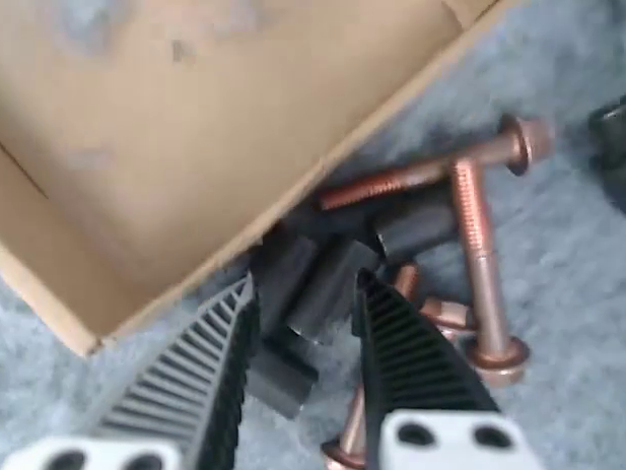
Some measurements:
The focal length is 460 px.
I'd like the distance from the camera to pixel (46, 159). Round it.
Pixel (46, 159) sits about 14 centimetres away.
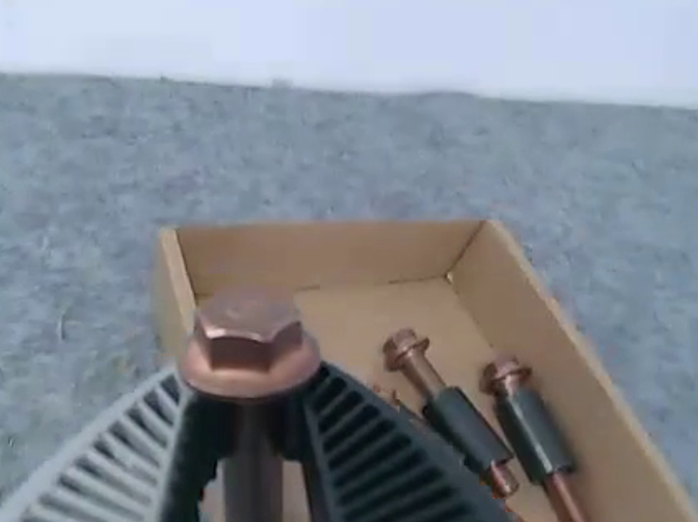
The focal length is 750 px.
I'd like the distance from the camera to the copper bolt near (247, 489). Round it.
The copper bolt near (247, 489) sits about 13 centimetres away.
